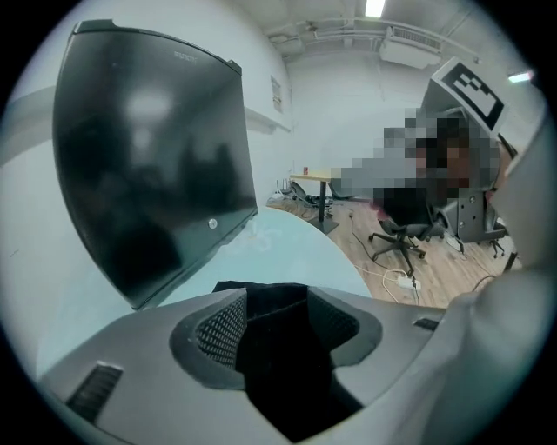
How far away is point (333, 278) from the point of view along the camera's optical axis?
21.1 centimetres

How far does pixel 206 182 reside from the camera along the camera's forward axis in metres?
0.23

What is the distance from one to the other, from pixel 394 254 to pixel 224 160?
5.721 feet

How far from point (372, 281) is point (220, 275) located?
1222mm

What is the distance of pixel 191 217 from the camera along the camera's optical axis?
21.4 centimetres

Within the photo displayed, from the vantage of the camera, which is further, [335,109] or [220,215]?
[335,109]

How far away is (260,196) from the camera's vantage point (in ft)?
5.90

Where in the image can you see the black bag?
(265, 295)

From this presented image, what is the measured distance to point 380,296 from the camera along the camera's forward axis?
0.78 metres

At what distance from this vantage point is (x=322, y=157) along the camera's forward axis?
2.38 meters

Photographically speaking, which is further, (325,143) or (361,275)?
(325,143)

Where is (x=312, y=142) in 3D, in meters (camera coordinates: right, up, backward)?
(0.688, 1.595, -2.320)

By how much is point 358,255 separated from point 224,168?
142.8 cm

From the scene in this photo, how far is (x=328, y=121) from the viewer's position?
6.614ft

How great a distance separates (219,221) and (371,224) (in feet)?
7.04

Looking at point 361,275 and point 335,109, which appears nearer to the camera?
point 361,275

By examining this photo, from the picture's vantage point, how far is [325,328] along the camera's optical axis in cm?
8.3

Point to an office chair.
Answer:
(402, 239)

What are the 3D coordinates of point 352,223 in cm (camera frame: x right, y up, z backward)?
(111.8, -1.1, -183.3)
